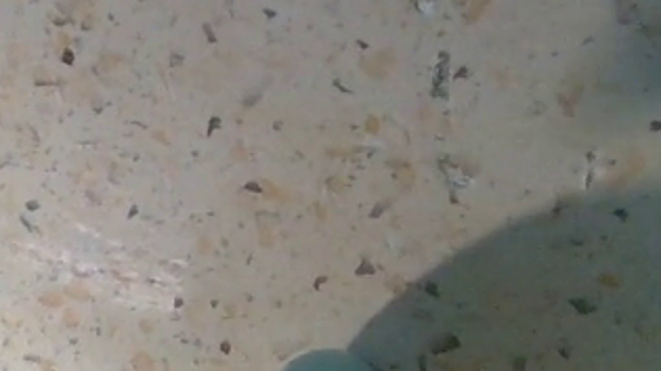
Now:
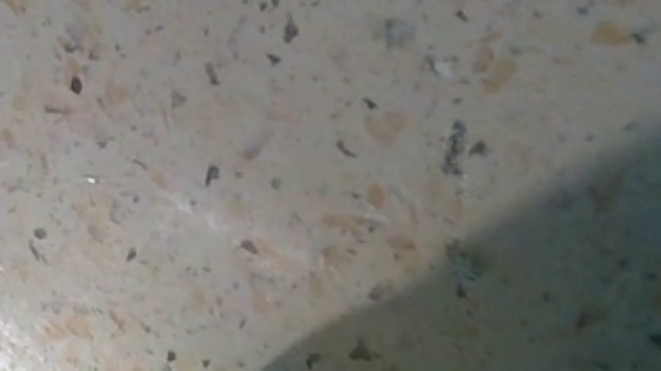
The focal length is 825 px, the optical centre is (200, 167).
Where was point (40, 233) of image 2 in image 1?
[33, 205]
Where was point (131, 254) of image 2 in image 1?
[132, 212]
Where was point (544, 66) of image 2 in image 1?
out of view
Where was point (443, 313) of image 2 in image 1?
[438, 220]
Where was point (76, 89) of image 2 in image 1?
[68, 60]
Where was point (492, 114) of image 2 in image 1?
[471, 42]
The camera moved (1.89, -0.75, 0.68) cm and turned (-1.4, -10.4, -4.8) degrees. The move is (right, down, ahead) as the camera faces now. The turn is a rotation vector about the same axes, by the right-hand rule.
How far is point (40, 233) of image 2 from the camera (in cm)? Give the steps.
Same point in image 1: (33, 205)
Lens distortion: small
With the camera's turn undone = (33, 205) rotated by (1.4, 10.4, 4.8) degrees = (183, 177)
Disparity in x = 183 - 40 = 143 px
Pixels from centre = 183 - 200 = -17 px
Depth = (focal length × move right - pixels from centre × move ahead) / disparity = (825 × 1.89 - (-17) × 0.68) / 143 = (1559.25 - (-11.56)) / 143 = 1570.81 / 143 = 11.0 cm
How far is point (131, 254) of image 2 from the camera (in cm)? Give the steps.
Same point in image 1: (132, 212)
Lens distortion: small
With the camera's turn undone = (132, 212) rotated by (1.4, 10.4, 4.8) degrees = (279, 192)
Disparity in x = 279 - 131 = 148 px
Pixels from centre = 279 - 200 = 79 px
Depth = (focal length × move right - pixels from centre × move ahead) / disparity = (825 × 1.89 - 79 × 0.68) / 148 = (1559.25 - 53.72) / 148 = 1505.53 / 148 = 10.2 cm
